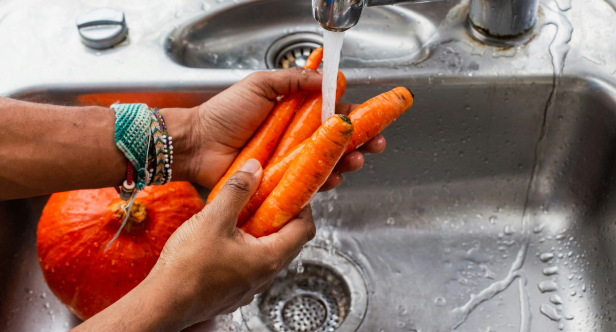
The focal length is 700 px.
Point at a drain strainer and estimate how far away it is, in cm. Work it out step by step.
Location: (292, 49)
Endpoints: (265, 62), (322, 37)
Size in the image = √((322 - 265)² + (62 - 37)²) = 62 px
True size ≈ 6.3 cm
Depth = focal length · true size / size in the image = 700 · 6.3 / 62 = 71.1 cm
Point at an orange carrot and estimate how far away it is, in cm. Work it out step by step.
Location: (362, 135)
Endpoints: (237, 219), (410, 92)
Size in the image = √((410 - 237)² + (219 - 92)²) = 215 px
True size ≈ 17.3 cm
Depth = focal length · true size / size in the image = 700 · 17.3 / 215 = 56.3 cm
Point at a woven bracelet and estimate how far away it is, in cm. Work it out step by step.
Location: (133, 136)
Endpoints: (129, 104), (141, 188)
Size in the image = √((141 - 129)² + (188 - 104)²) = 85 px
True size ≈ 7.0 cm
Depth = focal length · true size / size in the image = 700 · 7.0 / 85 = 57.6 cm
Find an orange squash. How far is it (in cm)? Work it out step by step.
Location: (92, 234)
Endpoints: (45, 276), (195, 190)
Size in the image = √((195 - 45)² + (276 - 190)²) = 173 px
True size ≈ 14.4 cm
Depth = focal length · true size / size in the image = 700 · 14.4 / 173 = 58.3 cm
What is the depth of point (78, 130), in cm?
56.6
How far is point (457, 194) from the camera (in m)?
0.70
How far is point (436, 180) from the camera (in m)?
0.70
